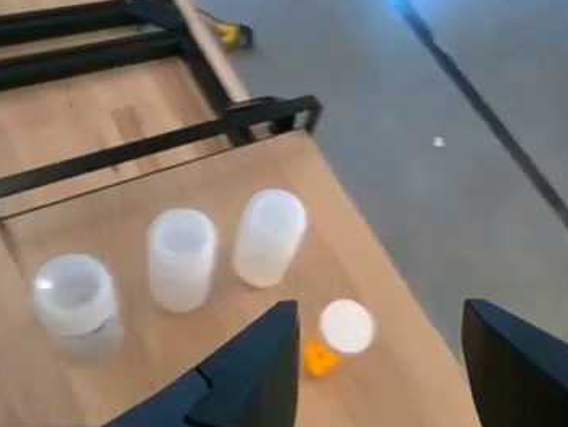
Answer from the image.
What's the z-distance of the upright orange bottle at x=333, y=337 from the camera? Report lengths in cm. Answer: 23.5 centimetres.
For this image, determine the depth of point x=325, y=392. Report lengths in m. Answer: 0.283 metres.
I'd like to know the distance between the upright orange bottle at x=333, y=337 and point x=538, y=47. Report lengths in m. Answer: 2.353 metres.
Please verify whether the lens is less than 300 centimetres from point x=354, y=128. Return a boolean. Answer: True
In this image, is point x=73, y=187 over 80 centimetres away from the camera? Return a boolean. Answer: False
